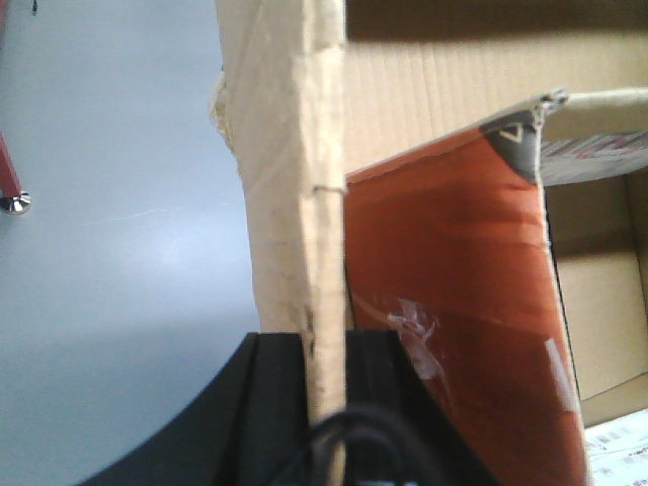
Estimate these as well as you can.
What depth would a depth sensor at the camera report for pixel (264, 193)?
[A] 33.0cm
[B] 22.0cm
[C] 14.6cm
Answer:
[C]
Which lies at a shorter distance from the camera: pixel (621, 114) or pixel (406, 80)?
[A] pixel (621, 114)
[B] pixel (406, 80)
Answer:
[A]
Tell me the distance between pixel (498, 151) and pixel (264, 193).
[A] 7.0cm
[B] 3.7cm
Answer:
[A]
Pixel (617, 333) is how far from the camera?
[A] 104.8cm
[B] 31.5cm
[C] 57.5cm
Answer:
[B]
how far away is pixel (320, 124) from pixel (621, 114)
[A] 13.0cm
[B] 21.2cm
[C] 34.5cm
[D] 7.9cm
Answer:
[A]
